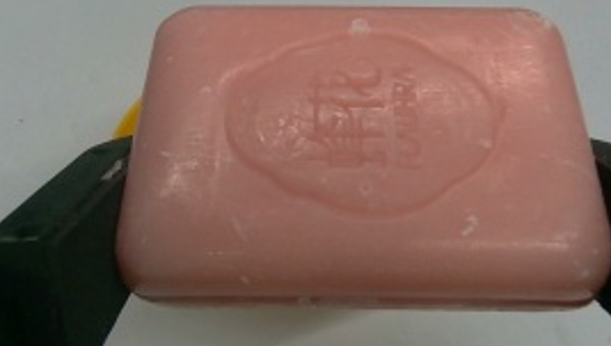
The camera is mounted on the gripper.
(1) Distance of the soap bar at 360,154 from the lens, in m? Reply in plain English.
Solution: 0.077 meters.
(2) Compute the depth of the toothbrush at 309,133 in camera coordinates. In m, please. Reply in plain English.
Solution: I can't find the toothbrush in this picture.
